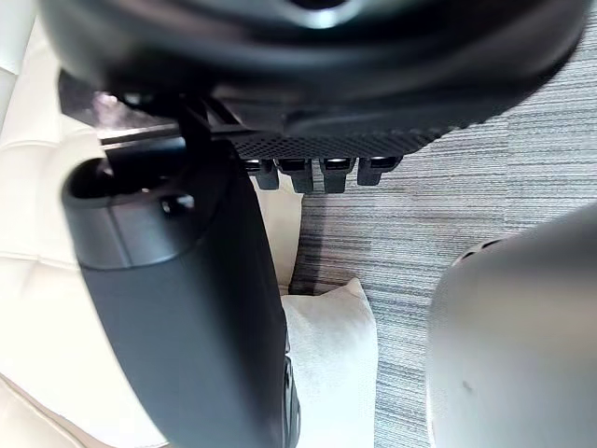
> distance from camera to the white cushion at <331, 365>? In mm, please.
349
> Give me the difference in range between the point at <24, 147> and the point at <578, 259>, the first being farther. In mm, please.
422
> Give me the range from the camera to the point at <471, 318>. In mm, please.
84
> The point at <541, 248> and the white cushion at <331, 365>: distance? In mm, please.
320
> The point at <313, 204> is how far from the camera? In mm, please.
667
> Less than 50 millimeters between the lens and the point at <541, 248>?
no
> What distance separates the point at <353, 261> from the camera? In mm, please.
605
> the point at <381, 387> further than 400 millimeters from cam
yes
